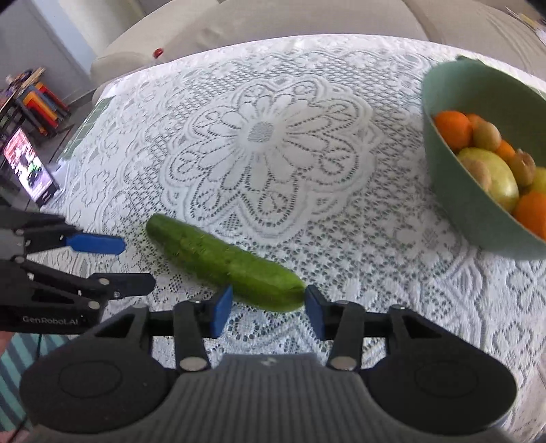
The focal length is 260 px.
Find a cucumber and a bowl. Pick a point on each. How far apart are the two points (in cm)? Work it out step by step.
Cucumber: at (262, 283), depth ~ 14.5 cm
Bowl: at (465, 85), depth ~ 16.6 cm
Gap across the image ~ 26.5 cm
Depth gap = 16.6 - 14.5 = 2.1 cm
Straight-line distance = sqrt(gap across the image**2 + depth gap**2) = sqrt(26.5**2 + 2.1**2) = 26.6 cm
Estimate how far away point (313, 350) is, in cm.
17.3
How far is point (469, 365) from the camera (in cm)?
4.5
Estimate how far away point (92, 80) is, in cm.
66.4
